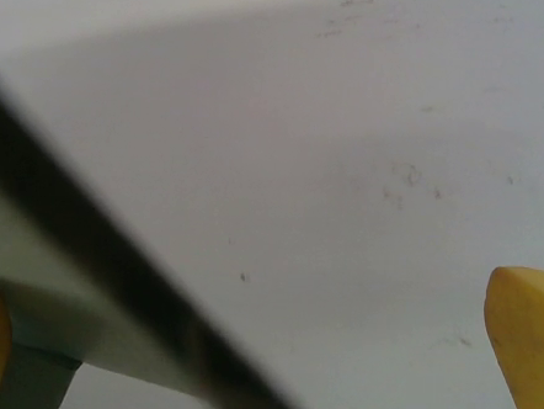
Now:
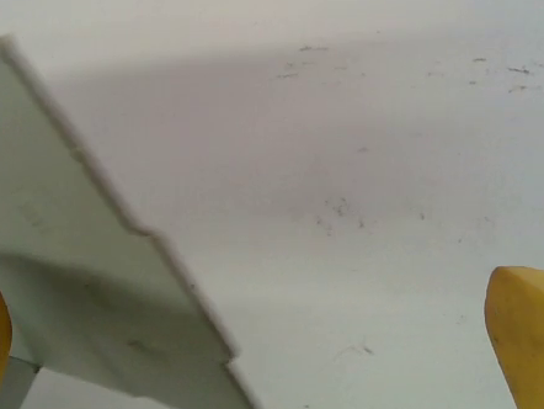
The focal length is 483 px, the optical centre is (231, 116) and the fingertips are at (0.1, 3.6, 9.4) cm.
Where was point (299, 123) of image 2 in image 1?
[348, 84]
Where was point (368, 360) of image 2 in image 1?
[465, 353]
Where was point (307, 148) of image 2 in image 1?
[360, 111]
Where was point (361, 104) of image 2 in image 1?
[418, 58]
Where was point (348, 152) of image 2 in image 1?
[410, 113]
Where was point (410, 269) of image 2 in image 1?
[503, 242]
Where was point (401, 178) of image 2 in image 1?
[478, 138]
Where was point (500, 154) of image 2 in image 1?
out of view
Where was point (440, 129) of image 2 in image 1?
[516, 81]
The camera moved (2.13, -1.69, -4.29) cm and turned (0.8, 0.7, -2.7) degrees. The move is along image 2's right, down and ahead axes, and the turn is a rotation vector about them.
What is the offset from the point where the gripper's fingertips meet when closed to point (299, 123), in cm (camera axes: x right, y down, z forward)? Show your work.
In image 1: (348, 84)
Lens distortion: small
With the camera's turn undone = (348, 84) rotated by (-0.8, -0.7, 2.7) degrees = (343, 96)
Parallax in x = 343 - 299 = 44 px
Pixels from centre = 343 - 231 = 112 px
Depth = (focal length · move right - pixels from centre · move ahead) / parallax = (483 · 2.13 - 112 · (-4.29)) / 44 = (1028.79 - (-480.48)) / 44 = 1509.27 / 44 = 34.3 cm
Right of the camera = (x - centre x) · depth / focal length = (299 - 231) · 34.3 / 483 = 4.8 cm
Down from the camera = (y - centre y) · depth / focal length = (123 - 116) · 34.3 / 483 = 0.5 cm
Offset = (right, down, depth) - fingertips = (4.8, 0.5, 34.3) - (0.1, 3.6, 9.4) = (4.7, -3.1, 24.9) cm
Would the fingertips close on that exact spot? no
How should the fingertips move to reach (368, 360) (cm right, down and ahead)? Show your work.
In image 1: (465, 353)
Lens distortion: small
With the camera's turn undone = (465, 353) rotated by (-0.8, -0.7, 2.7) degrees = (448, 371)
Parallax in x = 448 - 368 = 80 px
Pixels from centre = 448 - 231 = 217 px
Depth = (focal length · move right - pixels from centre · move ahead) / parallax = (483 · 2.13 - 217 · (-4.29)) / 80 = (1028.79 - (-930.93)) / 80 = 1959.72 / 80 = 24.5 cm
Right of the camera = (x - centre x) · depth / focal length = (368 - 231) · 24.5 / 483 = 6.9 cm
Down from the camera = (y - centre y) · depth / focal length = (360 - 116) · 24.5 / 483 = 12.4 cm
Offset = (right, down, depth) - fingertips = (6.9, 12.4, 24.5) - (0.1, 3.6, 9.4) = (6.8, 8.8, 15.1) cm
Would the fingertips close on that exact spot? no
